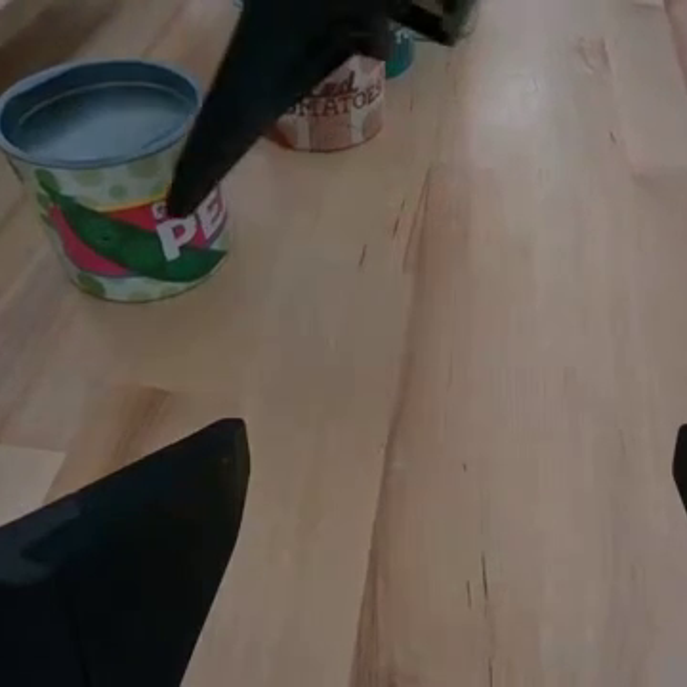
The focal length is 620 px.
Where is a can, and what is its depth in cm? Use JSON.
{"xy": [92, 121], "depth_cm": 20.5}
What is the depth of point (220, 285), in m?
0.230
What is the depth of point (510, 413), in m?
0.202
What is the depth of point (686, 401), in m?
0.209
